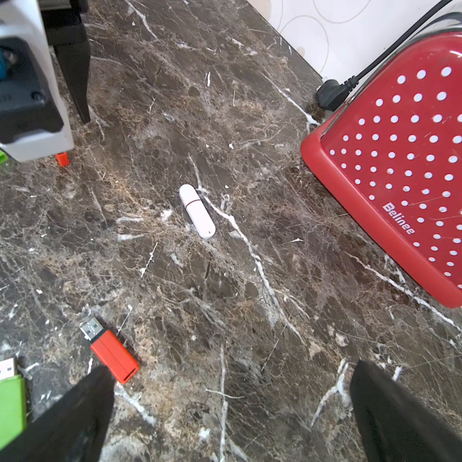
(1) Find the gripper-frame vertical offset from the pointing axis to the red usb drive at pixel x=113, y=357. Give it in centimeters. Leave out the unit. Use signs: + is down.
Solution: 8.5
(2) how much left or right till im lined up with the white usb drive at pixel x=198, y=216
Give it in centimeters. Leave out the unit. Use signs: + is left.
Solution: 4.0
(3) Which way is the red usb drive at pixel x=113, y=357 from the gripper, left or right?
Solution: left
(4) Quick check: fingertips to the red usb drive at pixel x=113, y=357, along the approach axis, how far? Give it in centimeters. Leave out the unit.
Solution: 7.6
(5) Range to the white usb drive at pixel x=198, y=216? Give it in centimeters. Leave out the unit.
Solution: 26.7
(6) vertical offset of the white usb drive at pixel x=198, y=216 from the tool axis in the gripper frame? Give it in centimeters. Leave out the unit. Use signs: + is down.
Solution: 2.0
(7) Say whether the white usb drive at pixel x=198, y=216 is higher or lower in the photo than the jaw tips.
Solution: higher
